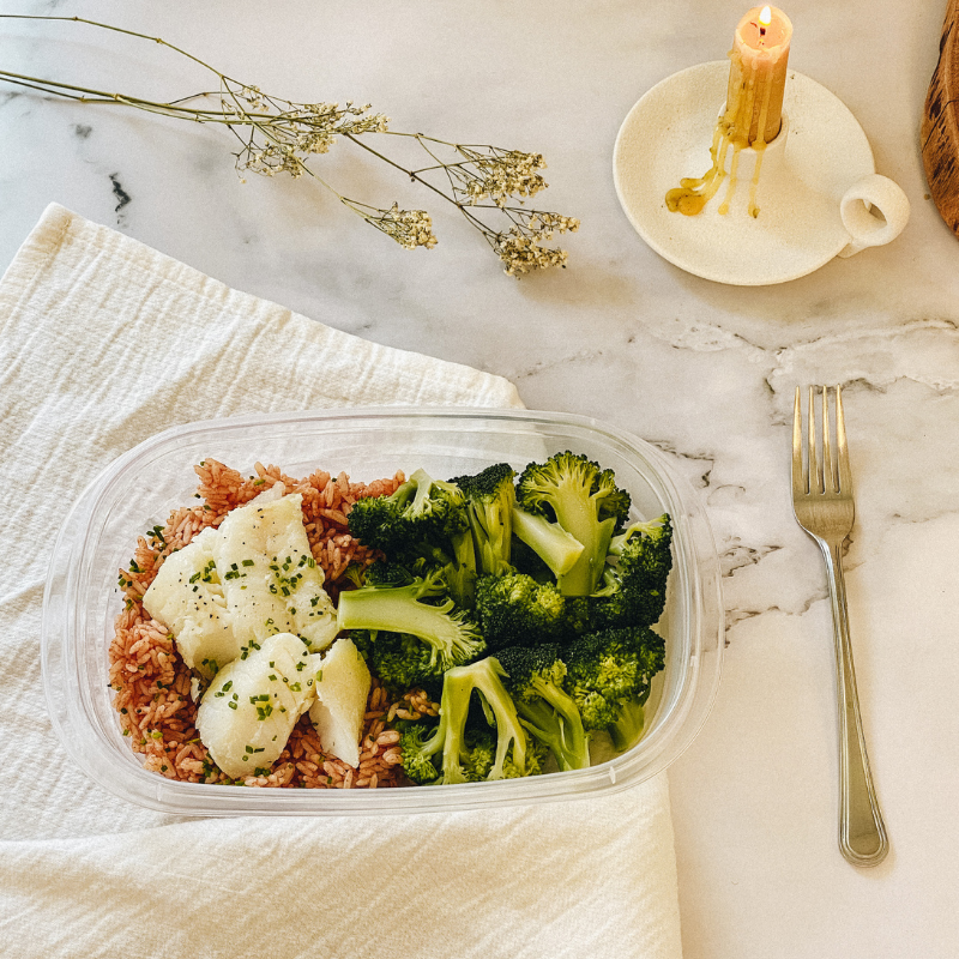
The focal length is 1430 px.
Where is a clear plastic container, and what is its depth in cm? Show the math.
Position in the image: (363, 460)
Endpoints: (47, 599), (718, 575)
Apparent size = sqrt((718 - 47)**2 + (599 - 575)**2) = 671 px
Real size ~ 25.9 cm
Depth = focal length * real size / apparent size = 1430 * 25.9 / 671 = 55.2 cm
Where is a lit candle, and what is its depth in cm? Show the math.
Position in the image: (758, 74)
Endpoints: (751, 145), (766, 7)
Apparent size = sqrt((766 - 751)**2 + (145 - 7)**2) = 139 px
Real size ~ 5.5 cm
Depth = focal length * real size / apparent size = 1430 * 5.5 / 139 = 56.6 cm
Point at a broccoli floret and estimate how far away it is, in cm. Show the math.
Position in the image: (577, 511)
Endpoints: (556, 453), (595, 589)
Apparent size = sqrt((595 - 556)**2 + (589 - 453)**2) = 141 px
Real size ~ 5.3 cm
Depth = focal length * real size / apparent size = 1430 * 5.3 / 141 = 53.8 cm
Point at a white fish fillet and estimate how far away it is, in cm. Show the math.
Position in the image: (242, 585)
Endpoints: (168, 628), (309, 549)
Apparent size = sqrt((309 - 168)**2 + (628 - 549)**2) = 162 px
Real size ~ 6.0 cm
Depth = focal length * real size / apparent size = 1430 * 6.0 / 162 = 53.0 cm
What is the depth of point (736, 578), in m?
0.58
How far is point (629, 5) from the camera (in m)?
0.64
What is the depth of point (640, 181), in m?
0.61
